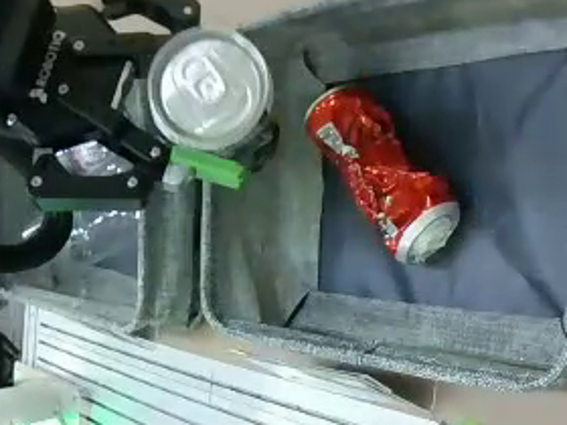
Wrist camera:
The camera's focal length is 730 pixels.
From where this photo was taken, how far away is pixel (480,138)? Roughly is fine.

45 centimetres.

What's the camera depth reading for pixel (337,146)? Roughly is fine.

49 centimetres.

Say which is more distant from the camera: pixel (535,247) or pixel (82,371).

Pixel (82,371).

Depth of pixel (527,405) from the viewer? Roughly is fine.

43 centimetres.

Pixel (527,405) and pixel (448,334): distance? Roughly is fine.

7 centimetres.

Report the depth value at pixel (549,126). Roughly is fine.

42 centimetres.

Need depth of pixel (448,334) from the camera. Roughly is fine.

46 centimetres.

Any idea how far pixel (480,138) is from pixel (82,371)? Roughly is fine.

78 centimetres.

